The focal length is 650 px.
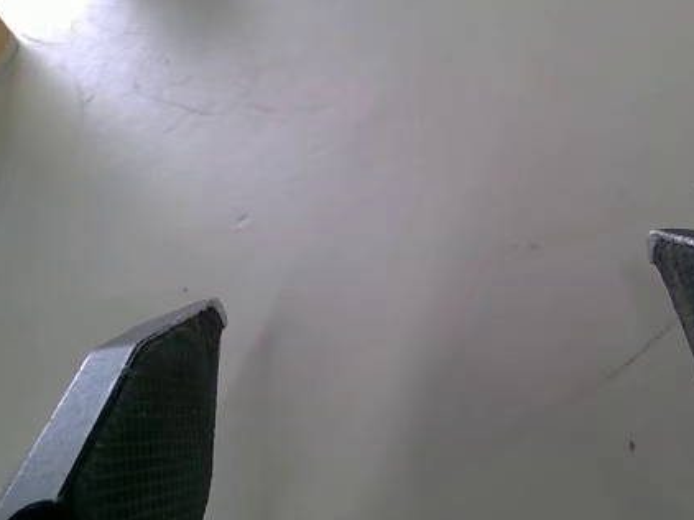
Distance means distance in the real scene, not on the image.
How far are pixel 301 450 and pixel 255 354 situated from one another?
2.7 cm

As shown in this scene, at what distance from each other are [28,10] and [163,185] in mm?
173

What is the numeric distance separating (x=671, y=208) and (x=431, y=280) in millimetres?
50

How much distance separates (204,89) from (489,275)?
0.406ft

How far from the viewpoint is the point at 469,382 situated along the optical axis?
119 mm

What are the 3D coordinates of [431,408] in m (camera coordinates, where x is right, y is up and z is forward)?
(0.016, -0.027, 0.118)

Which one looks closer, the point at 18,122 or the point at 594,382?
the point at 594,382

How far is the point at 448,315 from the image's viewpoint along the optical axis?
130 mm

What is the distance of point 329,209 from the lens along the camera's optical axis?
6.33 inches

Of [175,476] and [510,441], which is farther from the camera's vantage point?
[510,441]

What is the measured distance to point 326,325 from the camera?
139 millimetres

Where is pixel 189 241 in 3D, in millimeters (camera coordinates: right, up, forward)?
(-41, 5, 172)

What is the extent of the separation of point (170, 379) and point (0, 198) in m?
0.166

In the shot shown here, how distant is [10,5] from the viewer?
31.4 cm

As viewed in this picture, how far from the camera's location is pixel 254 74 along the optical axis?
20.7 centimetres

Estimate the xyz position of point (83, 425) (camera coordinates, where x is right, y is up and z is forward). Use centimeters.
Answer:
(-2.7, -1.7, 6.8)

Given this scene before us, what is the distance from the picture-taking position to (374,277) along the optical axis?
0.143m

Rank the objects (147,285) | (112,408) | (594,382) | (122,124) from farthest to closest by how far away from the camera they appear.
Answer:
(122,124) → (147,285) → (594,382) → (112,408)

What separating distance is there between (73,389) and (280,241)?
0.090 metres

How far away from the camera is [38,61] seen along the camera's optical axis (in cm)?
26.8

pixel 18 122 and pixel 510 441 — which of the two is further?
pixel 18 122

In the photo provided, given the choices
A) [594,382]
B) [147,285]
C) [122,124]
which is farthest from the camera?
[122,124]

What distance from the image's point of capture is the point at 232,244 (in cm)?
16.5
